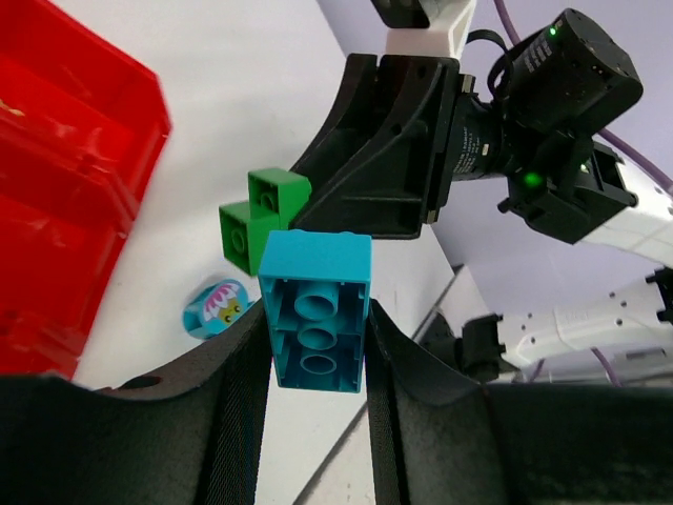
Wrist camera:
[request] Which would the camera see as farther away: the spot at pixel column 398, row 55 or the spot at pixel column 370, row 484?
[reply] spot at pixel column 370, row 484
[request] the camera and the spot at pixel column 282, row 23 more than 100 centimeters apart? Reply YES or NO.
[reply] NO
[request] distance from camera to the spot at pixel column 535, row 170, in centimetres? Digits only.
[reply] 29.1
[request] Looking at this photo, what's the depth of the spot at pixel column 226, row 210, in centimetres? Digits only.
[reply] 21.6
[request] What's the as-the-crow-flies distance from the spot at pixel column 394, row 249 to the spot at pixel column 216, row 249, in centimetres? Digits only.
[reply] 35.2
